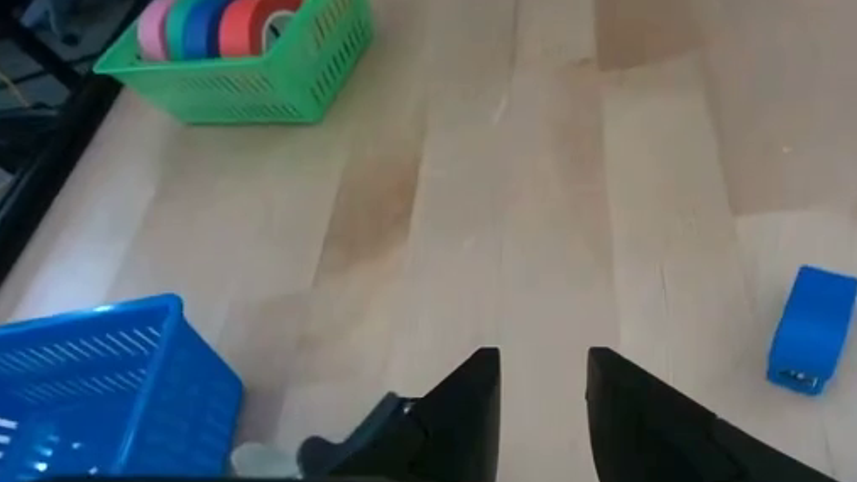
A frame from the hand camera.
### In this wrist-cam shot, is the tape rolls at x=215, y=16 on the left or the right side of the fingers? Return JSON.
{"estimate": "left"}

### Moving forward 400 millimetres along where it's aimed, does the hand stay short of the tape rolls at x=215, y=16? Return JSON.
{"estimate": false}

